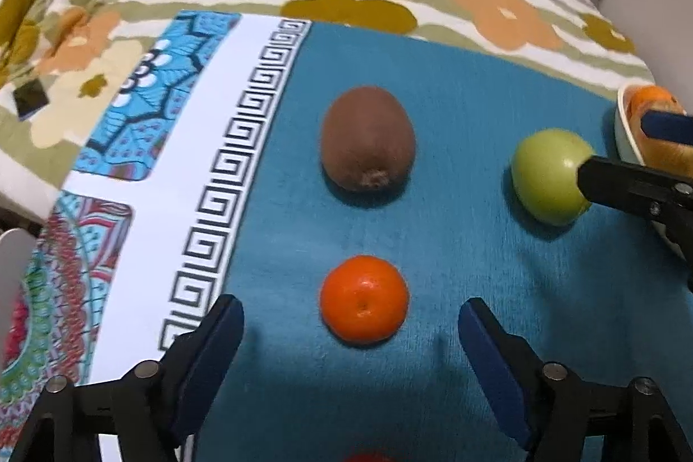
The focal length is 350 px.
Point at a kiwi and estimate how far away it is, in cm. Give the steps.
Pixel: (368, 146)
Opposite edges: (320, 139), (414, 139)
Size in the image = 414 - 320 = 94 px
Real size ≈ 4.7 cm
Distance from the camera = focal length * real size / size in the image = 350 * 4.7 / 94 = 17.5 cm
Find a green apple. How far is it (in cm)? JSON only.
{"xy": [546, 161], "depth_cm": 15.7}
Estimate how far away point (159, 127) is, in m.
0.194
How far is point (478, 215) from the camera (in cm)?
18.7
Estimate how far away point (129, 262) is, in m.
0.153
